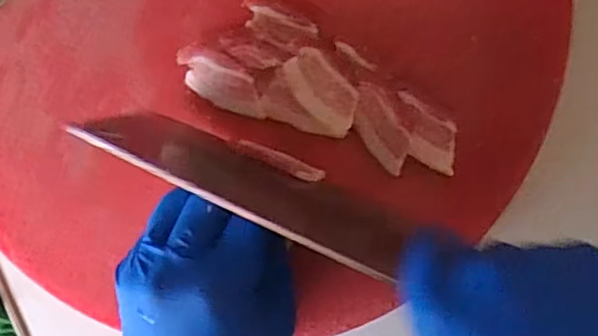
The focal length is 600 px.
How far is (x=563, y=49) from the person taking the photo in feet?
1.091

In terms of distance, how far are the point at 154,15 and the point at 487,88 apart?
8.02 inches

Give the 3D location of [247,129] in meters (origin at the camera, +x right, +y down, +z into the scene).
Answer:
(-0.031, -0.023, 0.363)

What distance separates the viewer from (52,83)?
38.4 centimetres

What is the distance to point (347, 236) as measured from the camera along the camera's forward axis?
0.358 meters

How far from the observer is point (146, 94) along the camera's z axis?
0.376 metres

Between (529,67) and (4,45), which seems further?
(4,45)

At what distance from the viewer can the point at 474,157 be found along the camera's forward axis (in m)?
0.346

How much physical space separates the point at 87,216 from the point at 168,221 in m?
0.122

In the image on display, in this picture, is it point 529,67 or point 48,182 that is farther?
point 48,182

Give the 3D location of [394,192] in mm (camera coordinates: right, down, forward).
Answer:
(57, 15, 353)

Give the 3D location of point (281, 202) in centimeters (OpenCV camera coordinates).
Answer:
(-1.0, 2.1, 35.9)

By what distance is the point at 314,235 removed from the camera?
0.359 m

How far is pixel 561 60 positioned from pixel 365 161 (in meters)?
0.123

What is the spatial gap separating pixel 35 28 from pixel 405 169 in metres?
0.248

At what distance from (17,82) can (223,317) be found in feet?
0.720

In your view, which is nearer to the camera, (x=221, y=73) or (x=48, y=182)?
(x=221, y=73)

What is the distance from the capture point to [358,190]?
14.01 inches

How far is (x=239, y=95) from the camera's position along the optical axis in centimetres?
35.2

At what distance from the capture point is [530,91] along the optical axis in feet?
1.110

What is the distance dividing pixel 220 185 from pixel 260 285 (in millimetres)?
86
